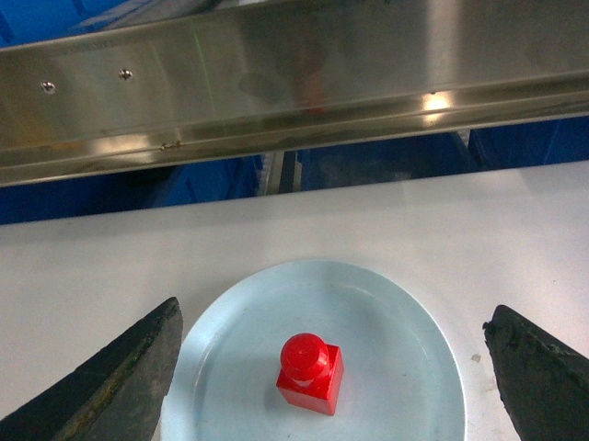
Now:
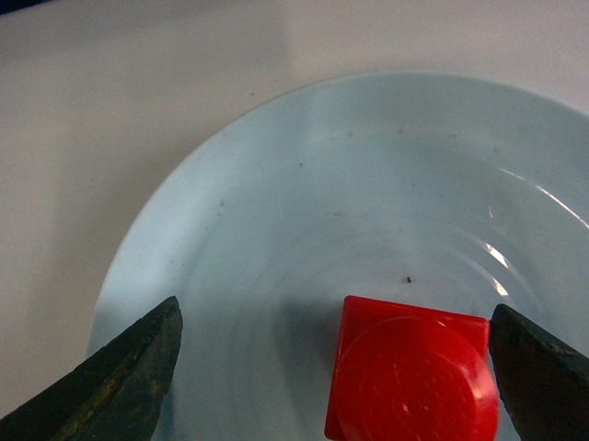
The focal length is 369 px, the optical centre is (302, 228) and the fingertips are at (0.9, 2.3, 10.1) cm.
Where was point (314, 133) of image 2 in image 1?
[293, 282]
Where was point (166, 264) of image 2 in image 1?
[214, 333]
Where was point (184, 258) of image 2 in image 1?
[222, 333]
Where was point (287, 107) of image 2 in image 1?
[282, 269]
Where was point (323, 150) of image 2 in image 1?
[296, 289]
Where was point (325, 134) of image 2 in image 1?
[298, 282]
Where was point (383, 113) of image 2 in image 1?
[324, 276]
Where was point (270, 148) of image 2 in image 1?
[272, 286]
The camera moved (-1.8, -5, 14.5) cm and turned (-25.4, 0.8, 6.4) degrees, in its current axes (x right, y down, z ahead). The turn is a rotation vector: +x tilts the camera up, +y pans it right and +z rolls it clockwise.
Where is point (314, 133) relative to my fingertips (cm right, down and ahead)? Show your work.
In image 1: (293, 282)
Lens distortion: small
With the camera's turn undone = (293, 282) rotated by (25.4, -0.8, -6.4) degrees = (284, 116)
Disparity in x = 284 − 314 = -30 px
Pixels from centre = 284 − 302 = -18 px
Depth = (focal length × move right − pixels from centre × move ahead) ÷ disparity = (369 × (-1.8) − (-18) × 14.5) ÷ (-30) = (-664.2 − (-261)) ÷ (-30) = -403.2 ÷ (-30) = 13.4 cm
Right of the camera = (x − centre x) × depth ÷ focal length = (314 − 302) × 13.4 ÷ 369 = 0.4 cm
Down from the camera = (y − centre y) × depth ÷ focal length = (133 − 228) × 13.4 ÷ 369 = -3.4 cm
From the fingertips = (right, down, depth) − fingertips = (0.4, -3.4, 13.4) − (0.9, 2.3, 10.1) = (-0.5, -5.7, 3.3) cm
Is that point where the fingertips would close? no
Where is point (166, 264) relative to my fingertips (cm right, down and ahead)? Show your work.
In image 1: (214, 333)
Lens distortion: small
With the camera's turn undone = (214, 333) rotated by (25.4, -0.8, -6.4) degrees = (214, 176)
Disparity in y = 176 − 264 = -88 px
Pixels from centre = 176 − 228 = -52 px
Depth = (focal length × move down − pixels from centre × move ahead) ÷ disparity = (369 × (-5) − (-52) × 14.5) ÷ (-88) = (-1845 − (-754)) ÷ (-88) = -1091 ÷ (-88) = 12.4 cm
Right of the camera = (x − centre x) × depth ÷ focal length = (166 − 302) × 12.4 ÷ 369 = -4.6 cm
Down from the camera = (y − centre y) × depth ÷ focal length = (264 − 228) × 12.4 ÷ 369 = 1.2 cm
From the fingertips = (right, down, depth) − fingertips = (-4.6, 1.2, 12.4) − (0.9, 2.3, 10.1) = (-5.5, -1.1, 2.3) cm
Is that point where the fingertips would close? no
